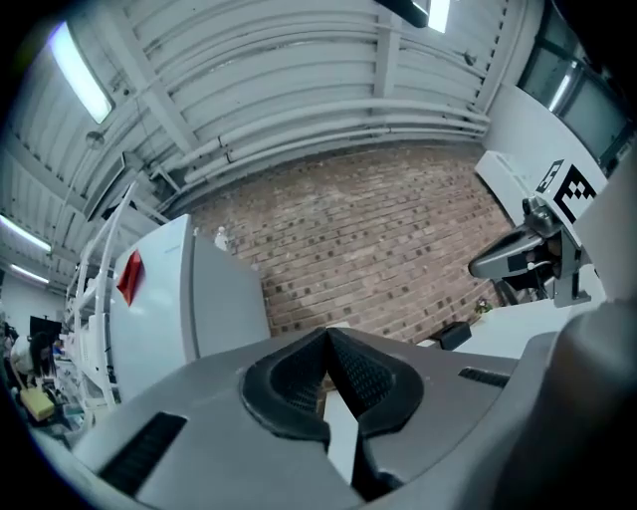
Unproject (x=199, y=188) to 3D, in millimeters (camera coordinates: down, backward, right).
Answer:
(-689, -1240, -1276)

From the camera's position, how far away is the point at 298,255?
0.910 m

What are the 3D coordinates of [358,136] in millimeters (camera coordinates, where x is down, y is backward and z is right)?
(-1157, -1234, 362)

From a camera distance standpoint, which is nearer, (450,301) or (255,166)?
(450,301)

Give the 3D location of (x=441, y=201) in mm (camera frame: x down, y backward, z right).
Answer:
(-417, -965, 940)

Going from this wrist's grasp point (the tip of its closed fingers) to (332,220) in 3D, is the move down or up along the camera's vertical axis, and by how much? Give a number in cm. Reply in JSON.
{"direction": "up", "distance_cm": 27.9}

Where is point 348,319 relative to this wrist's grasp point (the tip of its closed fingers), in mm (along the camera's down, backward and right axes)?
(294, -653, 136)

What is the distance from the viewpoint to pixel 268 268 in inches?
35.30

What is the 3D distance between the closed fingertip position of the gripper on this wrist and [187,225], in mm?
466

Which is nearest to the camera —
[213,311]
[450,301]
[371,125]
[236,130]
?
[213,311]

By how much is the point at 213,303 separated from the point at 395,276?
0.871 meters

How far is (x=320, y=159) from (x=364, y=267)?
1016 mm

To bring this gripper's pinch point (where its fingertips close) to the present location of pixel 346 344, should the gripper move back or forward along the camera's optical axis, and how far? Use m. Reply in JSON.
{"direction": "back", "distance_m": 0.029}

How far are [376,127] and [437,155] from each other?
0.707m

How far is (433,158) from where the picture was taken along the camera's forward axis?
114.4 cm

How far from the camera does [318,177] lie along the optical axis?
44.23 inches

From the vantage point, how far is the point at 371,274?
837 millimetres

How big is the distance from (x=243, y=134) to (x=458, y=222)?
1.742 meters

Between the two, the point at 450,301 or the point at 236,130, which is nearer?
the point at 450,301

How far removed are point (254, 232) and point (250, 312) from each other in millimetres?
599

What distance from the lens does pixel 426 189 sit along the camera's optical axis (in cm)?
101.2

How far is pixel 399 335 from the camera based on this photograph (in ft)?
2.317

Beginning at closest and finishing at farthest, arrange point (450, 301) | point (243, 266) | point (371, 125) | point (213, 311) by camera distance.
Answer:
point (213, 311), point (243, 266), point (450, 301), point (371, 125)

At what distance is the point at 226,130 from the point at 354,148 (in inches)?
48.85

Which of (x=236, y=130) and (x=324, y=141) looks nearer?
(x=236, y=130)

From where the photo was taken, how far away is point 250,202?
3.600 feet

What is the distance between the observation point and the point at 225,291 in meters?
0.457
